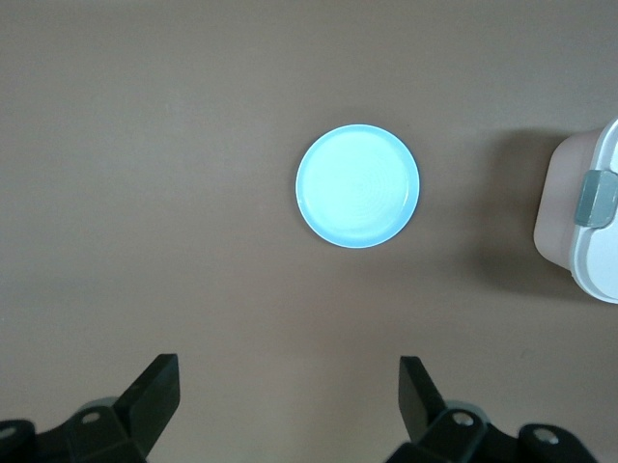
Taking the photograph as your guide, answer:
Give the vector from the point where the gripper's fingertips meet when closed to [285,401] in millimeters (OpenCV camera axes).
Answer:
(-36, 226, 482)

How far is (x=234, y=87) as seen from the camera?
56.6 cm

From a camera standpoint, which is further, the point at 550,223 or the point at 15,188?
the point at 15,188

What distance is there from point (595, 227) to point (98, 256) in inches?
27.87

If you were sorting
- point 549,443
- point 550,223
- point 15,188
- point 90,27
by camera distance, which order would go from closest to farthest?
1. point 549,443
2. point 550,223
3. point 90,27
4. point 15,188

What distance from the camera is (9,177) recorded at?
0.598 meters

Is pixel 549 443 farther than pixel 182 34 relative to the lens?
No

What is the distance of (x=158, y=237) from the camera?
0.607 meters

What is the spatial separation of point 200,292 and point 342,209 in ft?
0.888

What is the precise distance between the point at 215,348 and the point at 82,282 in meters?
0.249

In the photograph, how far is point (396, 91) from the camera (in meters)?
0.561

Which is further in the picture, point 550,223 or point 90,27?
point 90,27

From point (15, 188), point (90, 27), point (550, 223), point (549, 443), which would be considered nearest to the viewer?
point (549, 443)

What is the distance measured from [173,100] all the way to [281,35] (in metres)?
0.192

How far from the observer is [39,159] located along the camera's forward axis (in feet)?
1.943

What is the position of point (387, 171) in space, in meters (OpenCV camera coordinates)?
(0.116, -0.099, 0.576)

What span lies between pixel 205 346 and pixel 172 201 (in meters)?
0.251

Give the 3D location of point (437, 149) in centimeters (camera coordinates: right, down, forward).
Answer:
(19.3, -13.2, 57.3)

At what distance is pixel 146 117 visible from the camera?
1.893 feet

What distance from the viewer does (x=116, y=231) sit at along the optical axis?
607mm

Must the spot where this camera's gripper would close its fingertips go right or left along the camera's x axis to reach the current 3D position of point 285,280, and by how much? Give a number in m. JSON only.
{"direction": "left", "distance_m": 0.033}

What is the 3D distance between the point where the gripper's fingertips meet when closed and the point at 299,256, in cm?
44.2

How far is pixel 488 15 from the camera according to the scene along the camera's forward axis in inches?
21.27

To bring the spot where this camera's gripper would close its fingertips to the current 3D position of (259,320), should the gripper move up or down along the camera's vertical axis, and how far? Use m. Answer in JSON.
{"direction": "down", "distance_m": 0.080}

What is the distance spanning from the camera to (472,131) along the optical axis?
0.567 meters

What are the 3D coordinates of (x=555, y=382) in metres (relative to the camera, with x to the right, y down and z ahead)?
(0.412, 0.248, 0.627)

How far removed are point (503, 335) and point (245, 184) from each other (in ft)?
1.603
